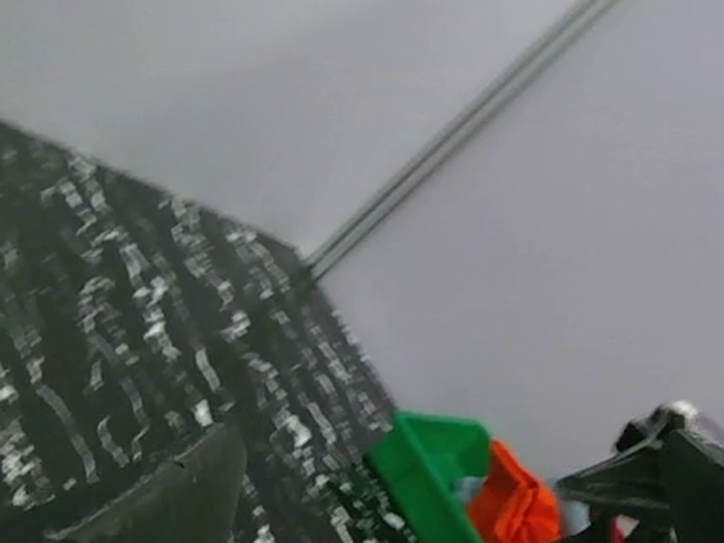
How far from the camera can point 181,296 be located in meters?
0.763

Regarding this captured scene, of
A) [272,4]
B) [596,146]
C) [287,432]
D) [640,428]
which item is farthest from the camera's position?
[596,146]

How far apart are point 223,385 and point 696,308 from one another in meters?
0.577

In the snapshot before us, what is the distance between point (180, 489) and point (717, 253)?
2.946 feet

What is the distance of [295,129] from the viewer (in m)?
0.959

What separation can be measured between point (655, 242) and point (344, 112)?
1.428ft

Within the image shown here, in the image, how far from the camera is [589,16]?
1.026 meters

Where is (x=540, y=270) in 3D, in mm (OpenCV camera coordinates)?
(245, -1, 993)

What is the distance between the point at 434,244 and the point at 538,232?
0.520 feet

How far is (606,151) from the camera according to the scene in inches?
38.72

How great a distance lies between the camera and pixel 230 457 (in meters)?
0.143

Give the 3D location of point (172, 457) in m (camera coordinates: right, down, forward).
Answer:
(-0.030, 0.030, 0.119)

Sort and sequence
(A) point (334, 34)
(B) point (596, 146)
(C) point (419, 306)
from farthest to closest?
(C) point (419, 306) > (B) point (596, 146) > (A) point (334, 34)

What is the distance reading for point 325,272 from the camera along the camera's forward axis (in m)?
1.168

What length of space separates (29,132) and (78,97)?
2.30 inches

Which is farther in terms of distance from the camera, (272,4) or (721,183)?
(721,183)

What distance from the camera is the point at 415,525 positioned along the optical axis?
75.6 cm

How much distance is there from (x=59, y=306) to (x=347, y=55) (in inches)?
18.51

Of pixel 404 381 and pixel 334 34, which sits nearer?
pixel 334 34

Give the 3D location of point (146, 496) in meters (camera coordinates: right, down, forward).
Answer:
(-0.030, 0.032, 0.106)

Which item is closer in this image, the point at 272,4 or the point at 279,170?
the point at 272,4

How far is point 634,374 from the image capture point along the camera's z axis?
896mm

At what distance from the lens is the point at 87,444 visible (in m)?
0.520
